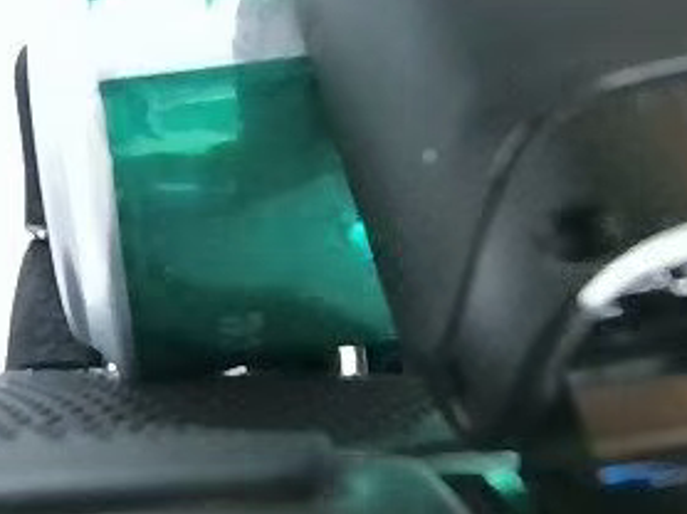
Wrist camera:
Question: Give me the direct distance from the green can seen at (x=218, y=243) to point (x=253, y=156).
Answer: 9 millimeters

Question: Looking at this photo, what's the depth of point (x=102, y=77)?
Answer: 65 millimeters

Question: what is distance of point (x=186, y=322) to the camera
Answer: 75 millimeters

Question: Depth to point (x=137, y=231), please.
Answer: 70 millimeters

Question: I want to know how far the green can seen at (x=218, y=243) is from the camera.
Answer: 72 millimeters

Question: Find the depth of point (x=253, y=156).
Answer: 69 millimeters

